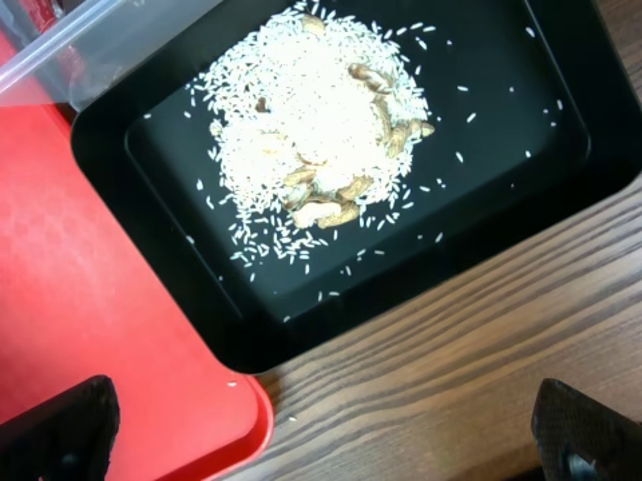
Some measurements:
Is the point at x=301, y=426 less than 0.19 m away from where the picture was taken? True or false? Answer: False
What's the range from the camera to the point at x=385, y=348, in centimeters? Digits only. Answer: 30.2
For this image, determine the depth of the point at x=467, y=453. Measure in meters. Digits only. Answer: 0.318
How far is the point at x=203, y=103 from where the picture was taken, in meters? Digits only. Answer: 0.268
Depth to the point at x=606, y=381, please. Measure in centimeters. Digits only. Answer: 29.1
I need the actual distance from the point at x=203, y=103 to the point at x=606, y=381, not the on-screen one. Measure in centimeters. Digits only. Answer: 32.3
